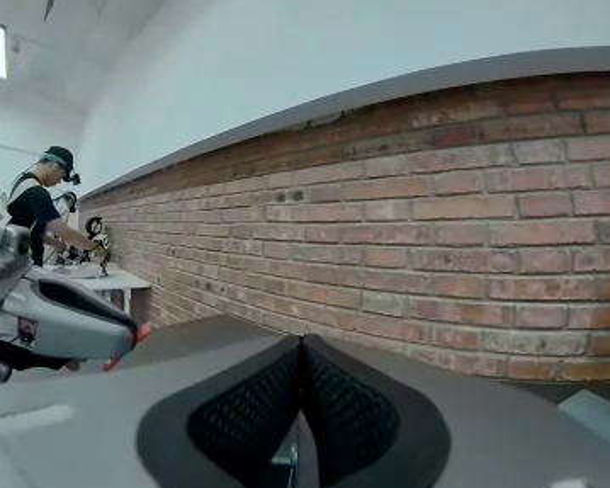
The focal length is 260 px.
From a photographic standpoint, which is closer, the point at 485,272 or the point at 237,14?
the point at 485,272

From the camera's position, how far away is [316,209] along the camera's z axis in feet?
2.451

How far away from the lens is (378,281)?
0.642m

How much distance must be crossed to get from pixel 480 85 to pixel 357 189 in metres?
0.408

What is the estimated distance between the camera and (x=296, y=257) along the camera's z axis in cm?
78.9

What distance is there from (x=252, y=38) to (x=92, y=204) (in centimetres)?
309.6

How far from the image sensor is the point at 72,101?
8.575 ft

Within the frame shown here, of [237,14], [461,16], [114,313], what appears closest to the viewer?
[114,313]

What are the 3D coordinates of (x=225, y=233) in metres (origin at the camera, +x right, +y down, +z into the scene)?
(-0.317, -0.037, 0.994)

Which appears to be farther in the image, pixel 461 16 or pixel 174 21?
pixel 174 21

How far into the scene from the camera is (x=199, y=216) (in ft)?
3.642

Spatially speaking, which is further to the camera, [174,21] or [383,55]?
[174,21]

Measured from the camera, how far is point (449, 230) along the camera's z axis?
54.1 centimetres

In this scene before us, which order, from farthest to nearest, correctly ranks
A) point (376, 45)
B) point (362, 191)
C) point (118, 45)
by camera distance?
point (118, 45)
point (362, 191)
point (376, 45)

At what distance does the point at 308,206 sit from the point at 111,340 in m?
0.649

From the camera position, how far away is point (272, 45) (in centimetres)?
68.7

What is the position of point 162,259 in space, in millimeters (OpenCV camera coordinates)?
(-790, 99, 1327)

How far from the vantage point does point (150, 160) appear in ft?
3.894

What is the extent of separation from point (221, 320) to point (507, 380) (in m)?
0.863

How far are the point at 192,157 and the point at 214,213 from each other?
12.73 inches

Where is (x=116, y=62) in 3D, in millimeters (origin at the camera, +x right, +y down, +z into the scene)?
(-2320, -2140, 2223)

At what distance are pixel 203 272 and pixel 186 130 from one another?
24.71 inches

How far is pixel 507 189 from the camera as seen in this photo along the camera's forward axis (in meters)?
0.465
